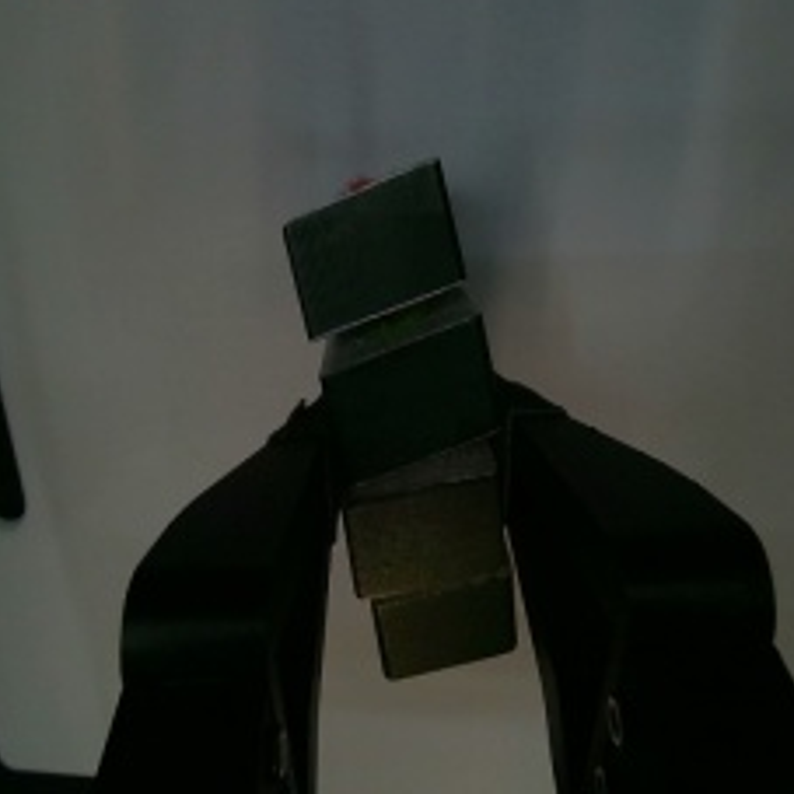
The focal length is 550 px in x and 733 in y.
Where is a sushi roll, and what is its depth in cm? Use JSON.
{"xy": [379, 257], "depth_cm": 11.5}
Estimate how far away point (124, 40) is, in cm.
17.2
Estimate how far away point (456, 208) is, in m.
0.17
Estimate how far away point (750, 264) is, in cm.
15.7
